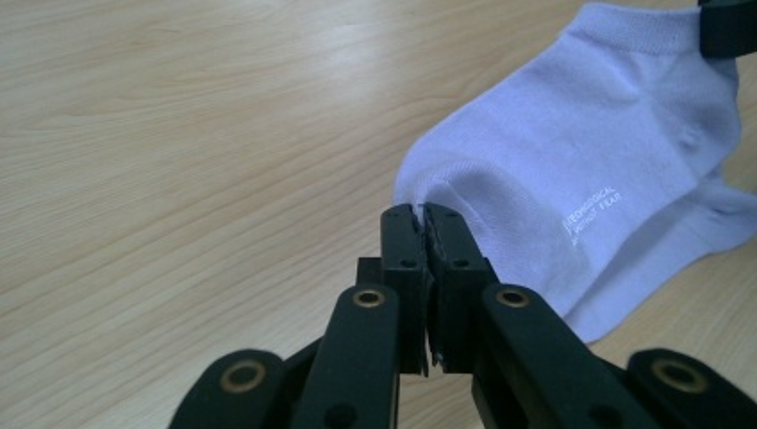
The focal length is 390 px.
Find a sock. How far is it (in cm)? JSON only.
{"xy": [591, 138], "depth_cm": 15.9}
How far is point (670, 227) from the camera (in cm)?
21.4
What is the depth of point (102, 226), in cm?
19.6
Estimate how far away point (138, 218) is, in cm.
20.0
